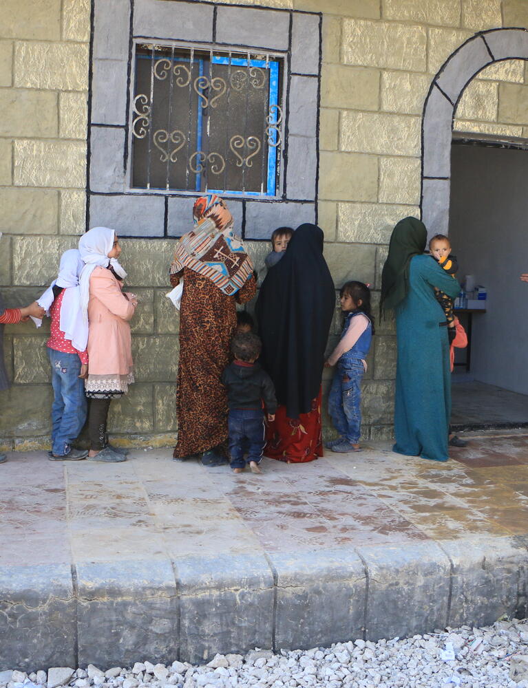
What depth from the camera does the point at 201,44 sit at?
5371 mm

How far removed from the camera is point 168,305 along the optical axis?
5.45 m

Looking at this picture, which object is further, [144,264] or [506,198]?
[506,198]

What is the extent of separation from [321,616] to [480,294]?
6626 mm

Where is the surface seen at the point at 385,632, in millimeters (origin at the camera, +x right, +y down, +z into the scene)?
(531, 1266, 3461)

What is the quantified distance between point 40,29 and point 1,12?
0.25 m

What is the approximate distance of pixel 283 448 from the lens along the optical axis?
5.32m

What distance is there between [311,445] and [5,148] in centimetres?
278

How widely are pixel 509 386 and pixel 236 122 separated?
184 inches

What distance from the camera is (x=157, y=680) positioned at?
3.10m

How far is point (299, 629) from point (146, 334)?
263cm

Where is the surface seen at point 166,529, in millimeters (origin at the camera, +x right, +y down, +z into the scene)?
(-469, 890, 3787)

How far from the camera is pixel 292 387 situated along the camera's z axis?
16.9 ft

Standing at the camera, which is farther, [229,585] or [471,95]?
[471,95]

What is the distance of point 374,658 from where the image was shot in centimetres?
330

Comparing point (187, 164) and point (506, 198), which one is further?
point (506, 198)

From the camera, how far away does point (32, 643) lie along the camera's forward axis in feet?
10.1

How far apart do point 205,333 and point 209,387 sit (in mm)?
350

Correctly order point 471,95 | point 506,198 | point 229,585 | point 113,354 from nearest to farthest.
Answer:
1. point 229,585
2. point 113,354
3. point 471,95
4. point 506,198

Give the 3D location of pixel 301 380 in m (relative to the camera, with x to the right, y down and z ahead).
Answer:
(0.25, 0.24, 5.22)

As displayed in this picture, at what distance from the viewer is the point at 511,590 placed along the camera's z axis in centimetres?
364

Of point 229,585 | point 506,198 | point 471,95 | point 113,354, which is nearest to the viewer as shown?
point 229,585

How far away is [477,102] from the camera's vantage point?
5914 mm
